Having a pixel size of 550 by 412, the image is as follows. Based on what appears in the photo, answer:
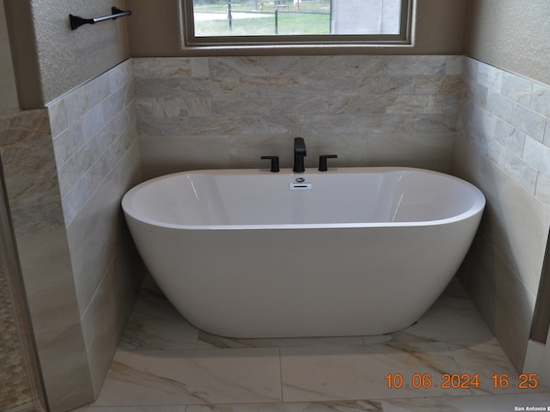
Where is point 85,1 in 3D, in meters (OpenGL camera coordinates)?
(-0.74, 0.80, -2.25)

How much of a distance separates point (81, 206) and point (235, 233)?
587 millimetres

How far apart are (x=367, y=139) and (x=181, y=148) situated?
1.01 meters

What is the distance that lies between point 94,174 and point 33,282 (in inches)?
20.9

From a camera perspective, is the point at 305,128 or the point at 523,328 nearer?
the point at 523,328

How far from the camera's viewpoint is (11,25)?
1.74 meters

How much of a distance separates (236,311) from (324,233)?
0.56m

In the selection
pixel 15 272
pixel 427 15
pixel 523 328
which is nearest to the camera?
pixel 15 272

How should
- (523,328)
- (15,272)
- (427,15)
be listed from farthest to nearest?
(427,15), (523,328), (15,272)

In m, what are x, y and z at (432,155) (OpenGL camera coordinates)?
(0.87, 0.28, -3.15)

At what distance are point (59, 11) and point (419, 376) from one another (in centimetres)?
196

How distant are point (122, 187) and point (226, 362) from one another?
96 cm

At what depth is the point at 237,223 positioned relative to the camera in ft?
10.1

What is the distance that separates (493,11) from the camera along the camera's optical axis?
260cm

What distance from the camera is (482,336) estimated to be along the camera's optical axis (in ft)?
8.59

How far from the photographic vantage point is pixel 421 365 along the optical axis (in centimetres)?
243

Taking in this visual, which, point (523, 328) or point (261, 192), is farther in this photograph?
point (261, 192)

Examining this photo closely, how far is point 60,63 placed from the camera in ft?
6.51

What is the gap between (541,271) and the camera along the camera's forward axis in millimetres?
2143

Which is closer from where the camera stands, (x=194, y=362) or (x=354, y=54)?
(x=194, y=362)

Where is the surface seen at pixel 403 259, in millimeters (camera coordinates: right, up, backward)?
(530, -221, -2366)

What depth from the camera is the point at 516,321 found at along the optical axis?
93.4 inches

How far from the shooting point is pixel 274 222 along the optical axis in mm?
3118
